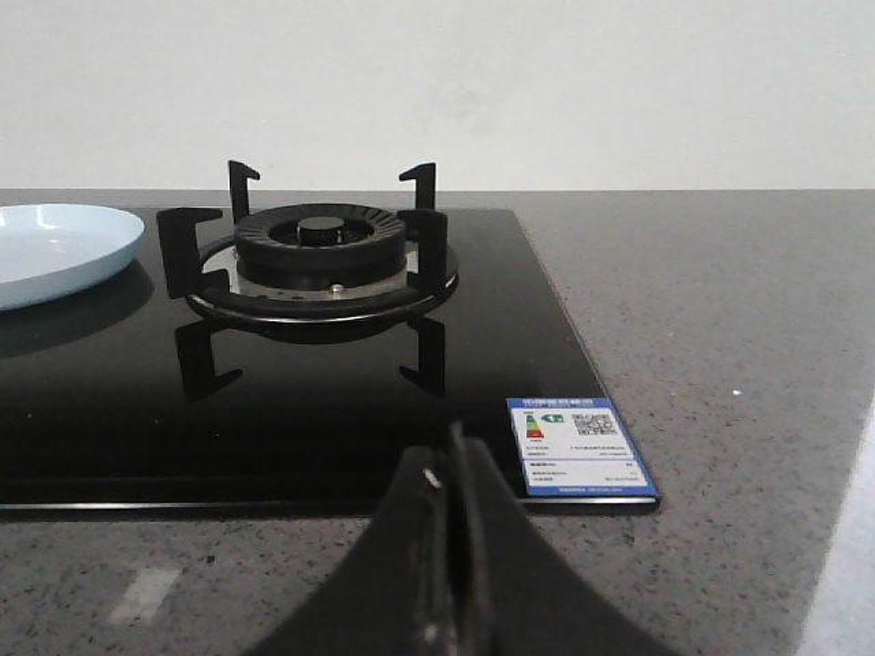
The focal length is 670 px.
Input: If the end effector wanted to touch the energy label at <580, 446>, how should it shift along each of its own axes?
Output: right 53 mm / down 70 mm / forward 130 mm
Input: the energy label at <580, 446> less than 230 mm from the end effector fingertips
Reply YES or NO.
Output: YES
